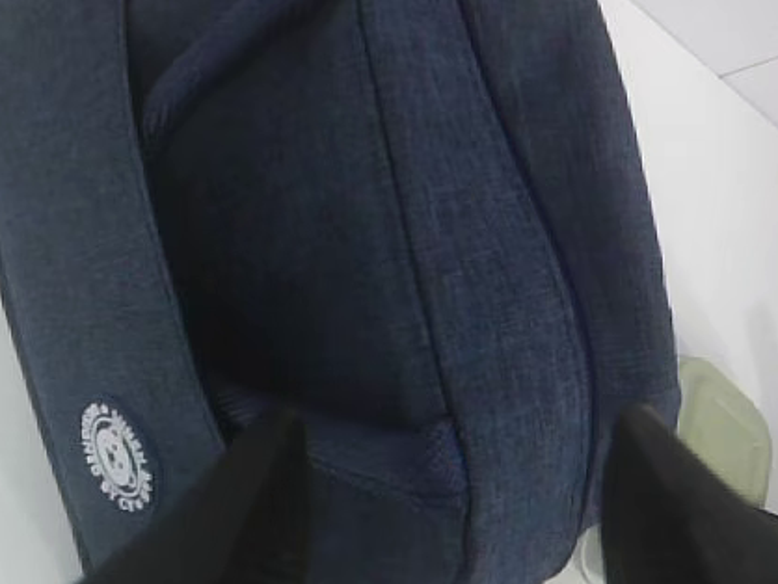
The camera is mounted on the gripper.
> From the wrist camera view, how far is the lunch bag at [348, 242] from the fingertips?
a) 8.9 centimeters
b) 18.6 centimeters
a
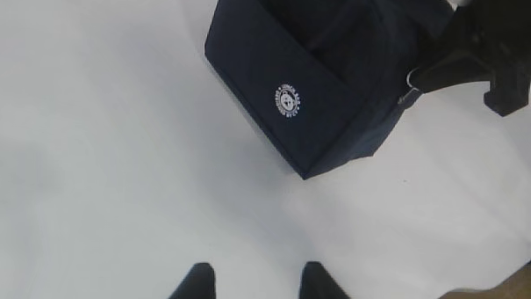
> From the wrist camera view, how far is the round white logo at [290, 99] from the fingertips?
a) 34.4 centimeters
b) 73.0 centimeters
a
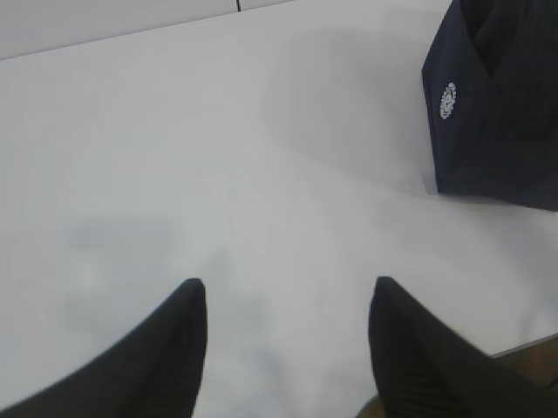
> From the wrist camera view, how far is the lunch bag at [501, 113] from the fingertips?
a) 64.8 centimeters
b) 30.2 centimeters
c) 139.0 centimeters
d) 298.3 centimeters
b
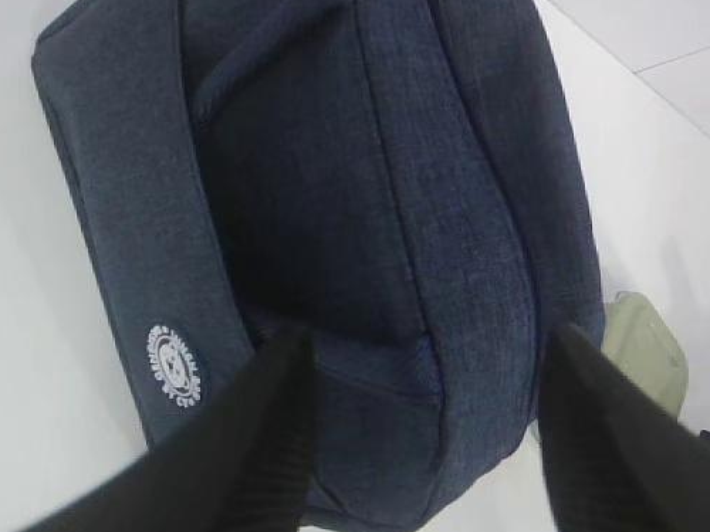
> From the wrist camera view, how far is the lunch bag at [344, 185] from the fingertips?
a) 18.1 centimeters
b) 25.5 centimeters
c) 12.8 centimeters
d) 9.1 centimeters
d
